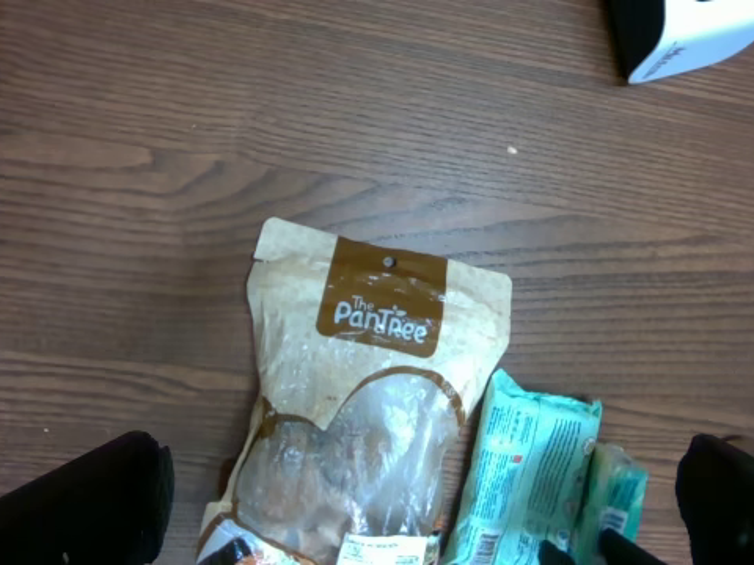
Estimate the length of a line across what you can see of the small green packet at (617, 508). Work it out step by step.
True size ≈ 3.2 cm
Opposite edges: (585, 502), (642, 514)
Size in the image = √((642 - 585)² + (514 - 502)²) = 58 px
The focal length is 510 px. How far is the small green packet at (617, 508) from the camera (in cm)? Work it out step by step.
Depth = focal length × true size / size in the image = 510 × 3.2 / 58 = 28.1 cm
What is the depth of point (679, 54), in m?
0.306
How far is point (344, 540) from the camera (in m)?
0.276
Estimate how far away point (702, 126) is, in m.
0.353
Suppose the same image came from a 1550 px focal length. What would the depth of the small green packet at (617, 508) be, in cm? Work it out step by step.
Depth = focal length × true size / size in the image = 1550 × 3.2 / 58 = 85.5 cm
